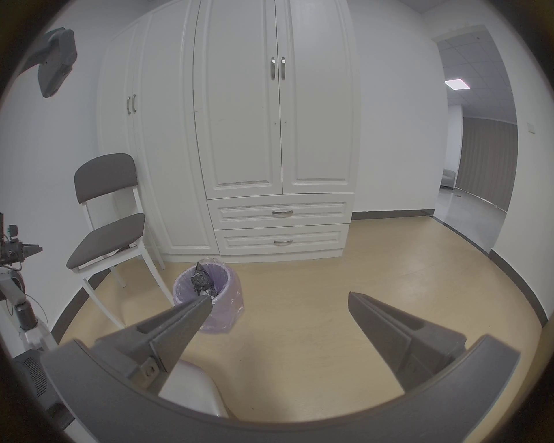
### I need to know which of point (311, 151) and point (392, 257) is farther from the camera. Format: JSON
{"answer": "point (392, 257)"}

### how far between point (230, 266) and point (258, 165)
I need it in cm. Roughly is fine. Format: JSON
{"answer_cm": 64}

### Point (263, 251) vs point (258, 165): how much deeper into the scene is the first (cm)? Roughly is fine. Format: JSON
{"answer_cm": 22}

